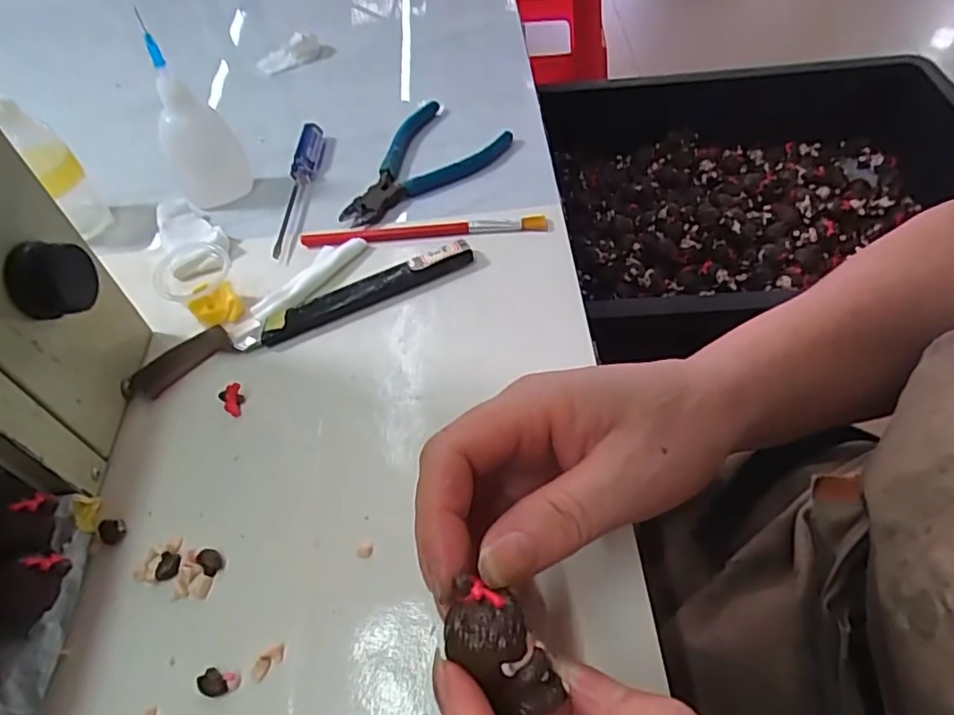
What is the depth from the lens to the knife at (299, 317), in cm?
33.5
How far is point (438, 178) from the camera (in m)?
0.397
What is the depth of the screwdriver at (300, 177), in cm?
40.4
